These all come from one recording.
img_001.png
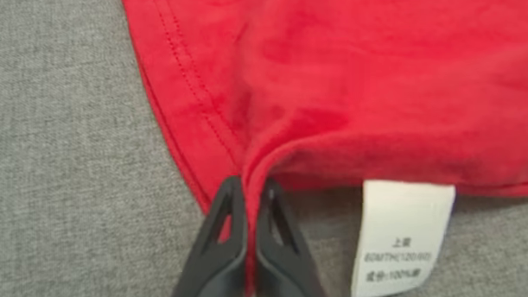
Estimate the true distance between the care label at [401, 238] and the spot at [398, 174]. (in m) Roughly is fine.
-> 0.02 m
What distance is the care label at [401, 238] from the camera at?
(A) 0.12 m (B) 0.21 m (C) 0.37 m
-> A
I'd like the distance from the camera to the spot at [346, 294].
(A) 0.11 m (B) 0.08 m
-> A
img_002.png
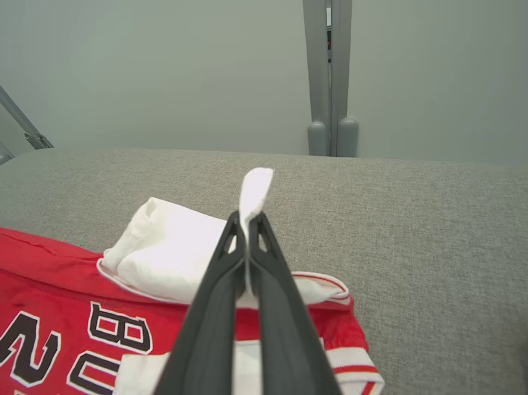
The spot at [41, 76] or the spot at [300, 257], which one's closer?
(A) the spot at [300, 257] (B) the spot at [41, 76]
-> A
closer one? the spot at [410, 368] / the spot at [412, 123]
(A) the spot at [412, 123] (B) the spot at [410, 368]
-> B
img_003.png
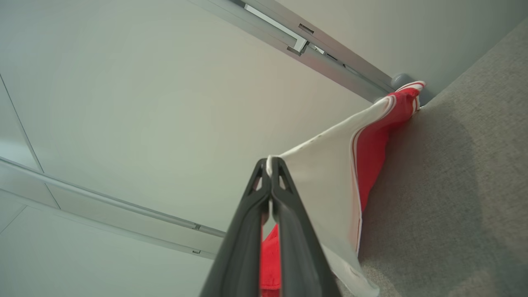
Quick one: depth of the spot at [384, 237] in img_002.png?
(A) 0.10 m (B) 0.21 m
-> B
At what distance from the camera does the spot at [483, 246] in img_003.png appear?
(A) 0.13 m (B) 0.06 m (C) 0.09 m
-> A
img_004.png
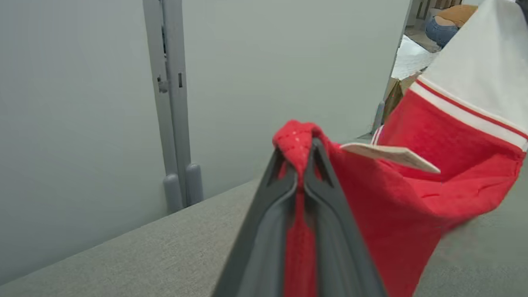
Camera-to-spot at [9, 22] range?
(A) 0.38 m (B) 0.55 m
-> A
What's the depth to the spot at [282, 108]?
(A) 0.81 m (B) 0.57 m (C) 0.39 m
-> A
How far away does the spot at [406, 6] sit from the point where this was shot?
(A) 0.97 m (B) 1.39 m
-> A
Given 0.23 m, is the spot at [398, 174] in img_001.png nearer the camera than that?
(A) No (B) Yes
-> B
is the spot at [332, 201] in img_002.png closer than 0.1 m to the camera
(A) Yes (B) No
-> B
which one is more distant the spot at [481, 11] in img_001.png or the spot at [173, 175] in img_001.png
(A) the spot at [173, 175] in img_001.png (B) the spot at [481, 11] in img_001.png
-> B
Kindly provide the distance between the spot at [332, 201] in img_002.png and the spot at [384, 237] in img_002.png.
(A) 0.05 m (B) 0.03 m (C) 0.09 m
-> A
